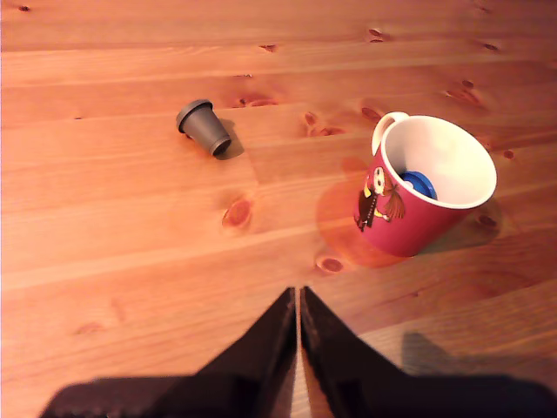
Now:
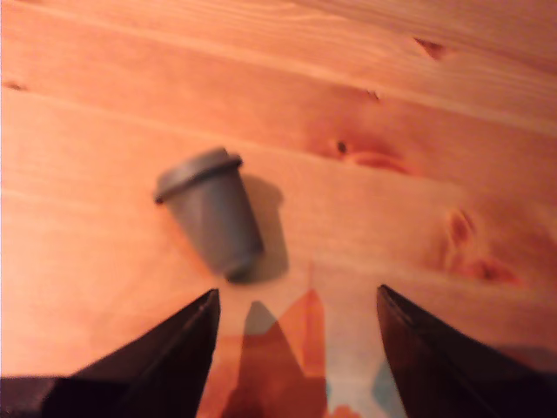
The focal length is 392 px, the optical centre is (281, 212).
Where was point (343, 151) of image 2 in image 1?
[244, 103]
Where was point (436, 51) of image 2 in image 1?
[272, 48]
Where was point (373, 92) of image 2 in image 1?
[248, 74]
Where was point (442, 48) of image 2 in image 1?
[275, 46]
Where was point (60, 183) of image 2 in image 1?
[119, 148]
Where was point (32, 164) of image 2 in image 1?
[103, 144]
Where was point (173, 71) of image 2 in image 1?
[147, 92]
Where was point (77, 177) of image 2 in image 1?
[126, 144]
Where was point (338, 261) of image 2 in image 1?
[259, 145]
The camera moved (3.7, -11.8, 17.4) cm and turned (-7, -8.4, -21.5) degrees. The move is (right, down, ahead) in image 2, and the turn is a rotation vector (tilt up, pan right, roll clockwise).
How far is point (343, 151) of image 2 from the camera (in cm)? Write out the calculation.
Same point in image 1: (244, 103)
Lens distortion: small
Without the rotation = (244, 103) rotated by (7, 8.4, 21.5) degrees = (354, 54)
Disparity in y = 54 - 151 = -97 px
Pixels from centre = 54 - 212 = -158 px
Depth = (focal length * move down - pixels from centre * move ahead) / disparity = (392 * (-11.8) - (-158) * 17.4) / (-97) = (-4625.6 - (-2749.2)) / (-97) = -1876.4 / (-97) = 19.3 cm
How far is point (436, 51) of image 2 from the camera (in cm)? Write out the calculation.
Same point in image 1: (272, 48)
Lens distortion: small
Without the rotation = (272, 48) rotated by (7, 8.4, 21.5) degrees = (405, 6)
Disparity in y = 6 - 51 = -45 px
Pixels from centre = 6 - 212 = -206 px
Depth = (focal length * move down - pixels from centre * move ahead) / disparity = (392 * (-11.8) - (-206) * 17.4) / (-45) = (-4625.6 - (-3584.4)) / (-45) = -1041.2 / (-45) = 23.1 cm
